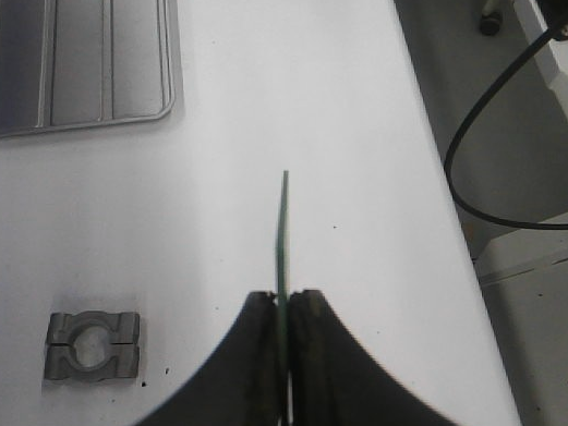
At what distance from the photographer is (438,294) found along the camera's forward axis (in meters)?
0.33

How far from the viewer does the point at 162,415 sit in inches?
2.67

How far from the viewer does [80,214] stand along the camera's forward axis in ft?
1.18

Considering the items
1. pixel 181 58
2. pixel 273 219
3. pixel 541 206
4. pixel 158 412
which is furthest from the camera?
pixel 541 206

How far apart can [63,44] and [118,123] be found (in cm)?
8.8

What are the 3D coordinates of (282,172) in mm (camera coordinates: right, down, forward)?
(-1, -28, 368)

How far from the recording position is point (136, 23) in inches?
16.47

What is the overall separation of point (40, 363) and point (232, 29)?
273mm

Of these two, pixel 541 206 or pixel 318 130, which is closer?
pixel 318 130

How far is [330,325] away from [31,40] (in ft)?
1.32

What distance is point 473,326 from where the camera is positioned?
326 millimetres

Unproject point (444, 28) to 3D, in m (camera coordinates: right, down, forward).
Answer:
(0.379, -0.435, 1.266)

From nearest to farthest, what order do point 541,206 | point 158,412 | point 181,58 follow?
point 158,412 → point 181,58 → point 541,206

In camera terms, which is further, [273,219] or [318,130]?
[318,130]

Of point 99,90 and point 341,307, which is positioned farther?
point 99,90

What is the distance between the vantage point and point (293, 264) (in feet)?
1.13

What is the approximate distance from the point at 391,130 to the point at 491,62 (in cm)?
97.5

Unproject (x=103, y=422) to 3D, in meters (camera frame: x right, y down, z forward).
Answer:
(-0.103, 0.119, 0.308)

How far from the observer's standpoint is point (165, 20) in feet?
1.38

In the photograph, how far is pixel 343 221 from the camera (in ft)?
1.16

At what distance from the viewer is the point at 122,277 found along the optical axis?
1.120 ft

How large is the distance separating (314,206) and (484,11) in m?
1.08
